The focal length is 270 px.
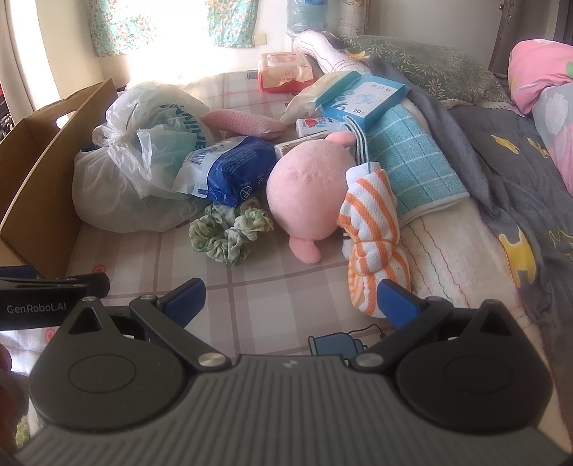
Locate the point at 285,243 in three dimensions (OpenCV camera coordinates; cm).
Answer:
(-0.6, 2.6, 30.0)

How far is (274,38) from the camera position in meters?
1.566

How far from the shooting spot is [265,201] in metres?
0.308

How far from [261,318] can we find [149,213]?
0.183 meters

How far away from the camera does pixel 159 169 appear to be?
10.83 inches

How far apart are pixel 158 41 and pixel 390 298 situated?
6.747 feet

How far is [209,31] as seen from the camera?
1446 millimetres

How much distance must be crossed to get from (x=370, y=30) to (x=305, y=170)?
72.70 inches

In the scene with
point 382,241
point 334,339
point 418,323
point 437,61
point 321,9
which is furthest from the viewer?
point 321,9

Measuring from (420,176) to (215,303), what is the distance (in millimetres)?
251

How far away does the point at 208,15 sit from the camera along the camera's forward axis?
1354 mm

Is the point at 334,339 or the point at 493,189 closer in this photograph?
the point at 334,339

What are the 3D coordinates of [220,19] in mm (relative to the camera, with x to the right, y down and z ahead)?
(-478, -1347, 1393)

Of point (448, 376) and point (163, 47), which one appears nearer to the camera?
point (448, 376)

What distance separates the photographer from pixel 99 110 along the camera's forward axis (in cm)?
37.4

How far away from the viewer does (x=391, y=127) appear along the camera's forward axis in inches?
11.46

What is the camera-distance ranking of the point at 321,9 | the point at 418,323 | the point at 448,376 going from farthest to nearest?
the point at 321,9, the point at 418,323, the point at 448,376

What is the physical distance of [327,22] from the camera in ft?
4.540

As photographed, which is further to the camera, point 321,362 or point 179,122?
point 179,122

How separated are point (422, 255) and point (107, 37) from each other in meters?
2.179

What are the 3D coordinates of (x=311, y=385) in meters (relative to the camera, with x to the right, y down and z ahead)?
(0.004, 0.035, 0.049)

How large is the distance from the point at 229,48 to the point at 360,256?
1.902 meters

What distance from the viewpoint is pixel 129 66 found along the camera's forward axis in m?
1.472
